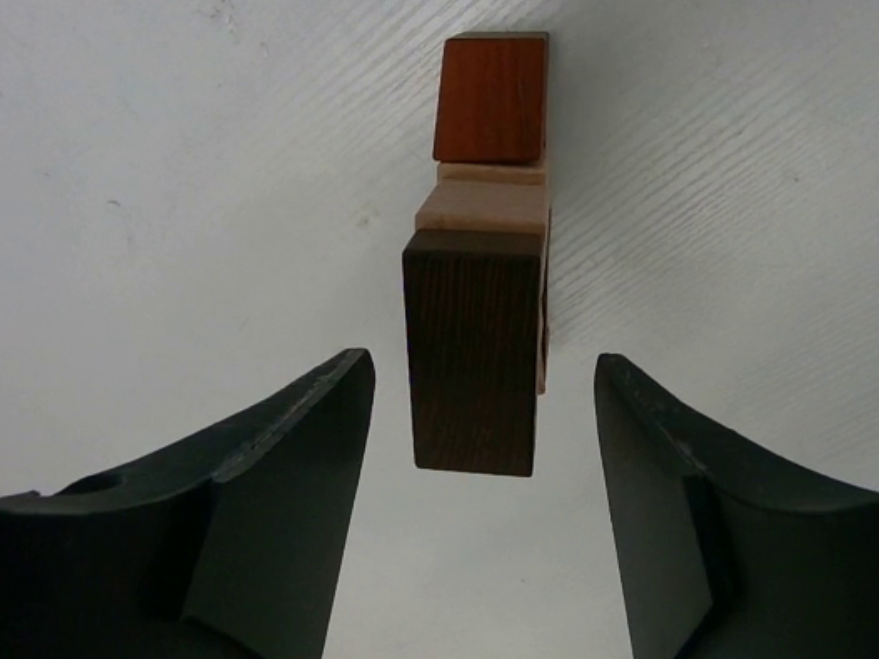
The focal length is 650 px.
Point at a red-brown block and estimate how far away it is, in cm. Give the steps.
Pixel: (491, 99)
Opposite edges: (439, 95), (546, 100)
Apparent size = √((546 − 439)² + (100 − 95)²) = 107 px
Physical size ≈ 3.0 cm
Depth = focal length × physical size ÷ apparent size = 650 × 3.0 ÷ 107 = 18.2 cm
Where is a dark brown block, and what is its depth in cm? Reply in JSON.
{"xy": [472, 357], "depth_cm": 14.9}
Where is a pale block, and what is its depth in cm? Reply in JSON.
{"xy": [481, 202], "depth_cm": 15.9}
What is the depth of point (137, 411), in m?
0.30
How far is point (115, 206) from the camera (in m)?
0.26
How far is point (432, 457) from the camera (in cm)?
16.2
